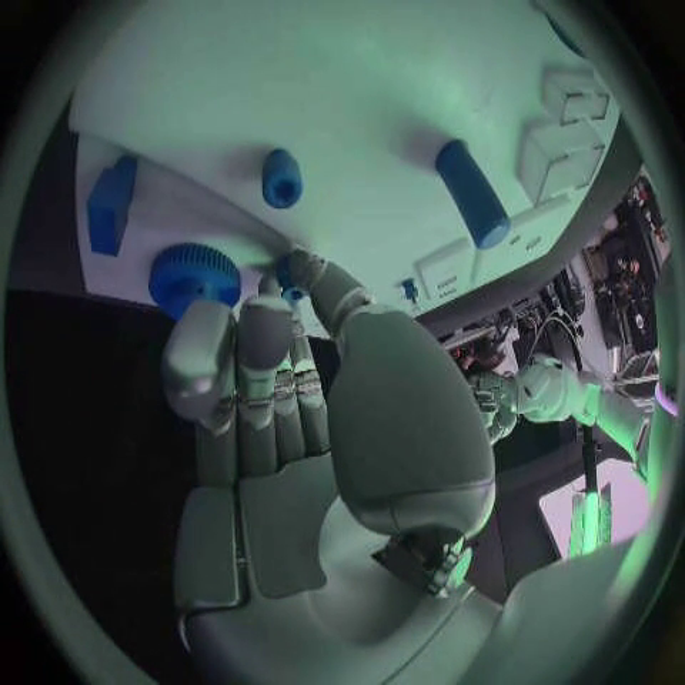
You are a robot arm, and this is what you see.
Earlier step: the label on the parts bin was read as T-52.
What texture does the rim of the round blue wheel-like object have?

Its rim is covered in small ridges, like the teeth of a gear.

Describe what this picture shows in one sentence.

A grey robot hand reaches toward a pale surface with several blue objects on it, including cylinders and a ridged wheel, while another robot hand and a cluttered area are visible in the background.

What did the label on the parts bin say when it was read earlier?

The label on the parts bin said T-52.

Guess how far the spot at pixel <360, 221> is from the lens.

94 mm.

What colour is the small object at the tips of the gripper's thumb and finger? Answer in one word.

Blue

